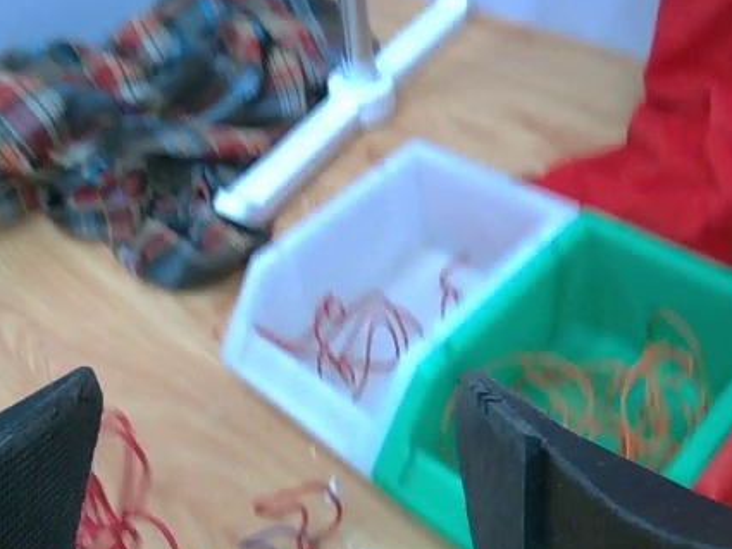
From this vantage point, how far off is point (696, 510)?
About 8.0 centimetres from the camera.
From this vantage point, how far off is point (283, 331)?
About 43.9 centimetres from the camera.
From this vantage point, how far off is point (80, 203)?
About 56.1 centimetres from the camera.
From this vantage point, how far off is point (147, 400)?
About 45.0 centimetres from the camera.
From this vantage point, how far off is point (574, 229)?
About 40.4 centimetres from the camera.
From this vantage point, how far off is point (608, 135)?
About 59.4 centimetres from the camera.
